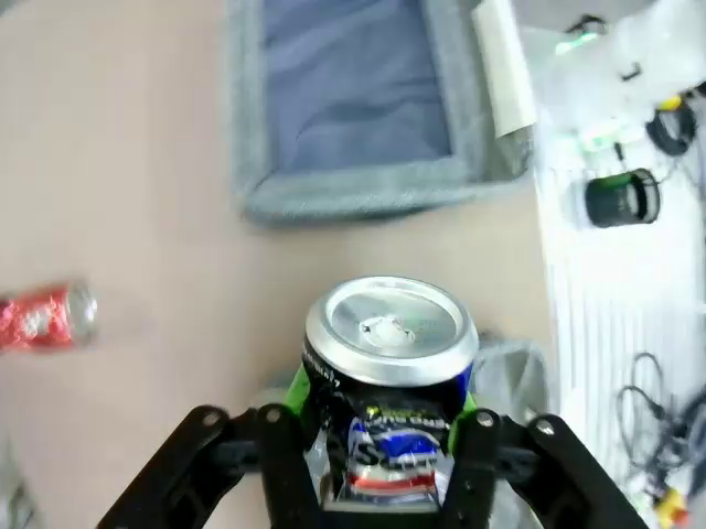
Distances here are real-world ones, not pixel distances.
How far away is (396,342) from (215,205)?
0.25 m

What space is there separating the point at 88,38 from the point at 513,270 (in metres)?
0.49

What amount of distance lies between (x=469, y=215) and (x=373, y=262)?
101 millimetres

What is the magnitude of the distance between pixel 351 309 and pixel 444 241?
0.791 feet

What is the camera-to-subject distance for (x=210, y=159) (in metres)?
0.32

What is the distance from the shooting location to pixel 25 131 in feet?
0.95

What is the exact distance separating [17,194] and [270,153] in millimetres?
266

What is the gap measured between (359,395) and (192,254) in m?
0.26

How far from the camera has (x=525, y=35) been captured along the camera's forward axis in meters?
0.50

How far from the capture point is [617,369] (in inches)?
21.45

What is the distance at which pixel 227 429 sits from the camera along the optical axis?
101 mm

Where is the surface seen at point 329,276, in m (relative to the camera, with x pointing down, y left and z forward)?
(0.005, 0.020, 0.336)

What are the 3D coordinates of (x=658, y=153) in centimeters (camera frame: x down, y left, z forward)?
(-21.3, -55.6, 55.5)

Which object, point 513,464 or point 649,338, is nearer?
point 513,464

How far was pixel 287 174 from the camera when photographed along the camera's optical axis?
31.7 cm

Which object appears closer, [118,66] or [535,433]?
[535,433]

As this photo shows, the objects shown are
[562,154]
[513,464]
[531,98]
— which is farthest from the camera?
[562,154]

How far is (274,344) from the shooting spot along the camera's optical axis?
0.33 m

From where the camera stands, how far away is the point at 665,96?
1.120 feet

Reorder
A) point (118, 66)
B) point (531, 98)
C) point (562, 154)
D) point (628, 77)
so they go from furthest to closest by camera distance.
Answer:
point (562, 154)
point (628, 77)
point (118, 66)
point (531, 98)

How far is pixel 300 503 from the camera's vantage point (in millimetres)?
76

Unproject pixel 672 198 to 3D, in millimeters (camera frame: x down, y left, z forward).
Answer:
(-133, -591, 564)

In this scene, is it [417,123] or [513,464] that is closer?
[513,464]
